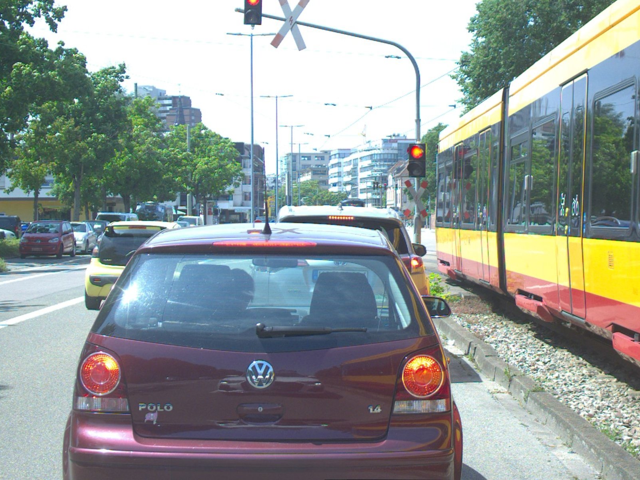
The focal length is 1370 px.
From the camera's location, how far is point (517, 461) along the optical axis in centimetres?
871

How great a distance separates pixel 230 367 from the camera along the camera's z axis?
5.18 metres

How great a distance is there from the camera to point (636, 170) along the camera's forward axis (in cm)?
1136

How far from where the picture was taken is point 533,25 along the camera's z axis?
7058cm

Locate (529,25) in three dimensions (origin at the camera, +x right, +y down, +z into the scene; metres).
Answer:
(11.06, -11.28, 72.53)

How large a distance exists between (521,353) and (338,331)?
9848 mm

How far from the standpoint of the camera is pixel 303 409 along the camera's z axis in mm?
5184

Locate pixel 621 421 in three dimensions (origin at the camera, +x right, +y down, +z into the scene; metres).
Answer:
(2.26, 1.35, 10.28)

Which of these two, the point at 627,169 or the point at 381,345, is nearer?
the point at 381,345

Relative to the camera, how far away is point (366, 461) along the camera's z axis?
5.20 m

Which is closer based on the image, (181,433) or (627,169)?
(181,433)

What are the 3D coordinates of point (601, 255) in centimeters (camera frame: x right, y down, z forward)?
(262, 15, 1275)

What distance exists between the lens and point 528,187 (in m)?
17.2

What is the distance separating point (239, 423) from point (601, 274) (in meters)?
8.18

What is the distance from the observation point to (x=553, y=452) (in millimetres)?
9152

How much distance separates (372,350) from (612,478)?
11.4 feet

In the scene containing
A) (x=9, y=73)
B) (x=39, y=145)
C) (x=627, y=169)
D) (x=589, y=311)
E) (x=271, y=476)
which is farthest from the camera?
(x=39, y=145)

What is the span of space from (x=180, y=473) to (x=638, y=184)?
696 centimetres

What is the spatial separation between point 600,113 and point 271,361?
28.1 ft

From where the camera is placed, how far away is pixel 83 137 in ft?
210

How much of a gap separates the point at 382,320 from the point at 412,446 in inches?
20.5

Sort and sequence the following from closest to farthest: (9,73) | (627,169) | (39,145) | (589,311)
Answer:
1. (627,169)
2. (589,311)
3. (9,73)
4. (39,145)

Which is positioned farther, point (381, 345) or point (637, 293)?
point (637, 293)
